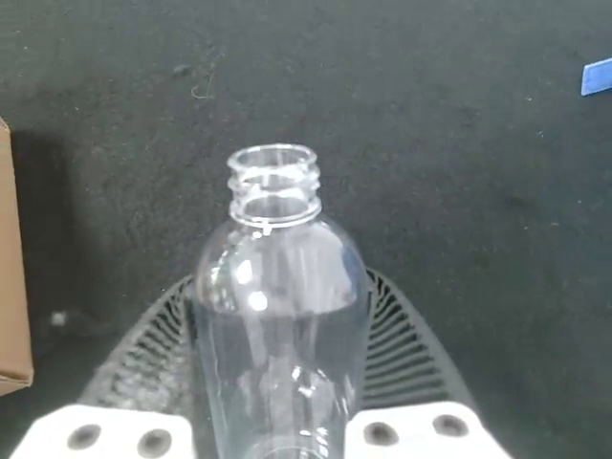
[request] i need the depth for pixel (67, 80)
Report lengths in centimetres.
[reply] 27.1 centimetres
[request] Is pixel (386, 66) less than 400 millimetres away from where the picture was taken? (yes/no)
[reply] Yes
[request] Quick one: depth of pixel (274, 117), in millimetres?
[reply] 256 millimetres
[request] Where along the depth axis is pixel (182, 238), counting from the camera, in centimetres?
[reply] 22.5 centimetres
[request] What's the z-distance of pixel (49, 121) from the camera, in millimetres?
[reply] 259 millimetres
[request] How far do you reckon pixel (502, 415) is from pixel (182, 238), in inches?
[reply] 6.7 inches
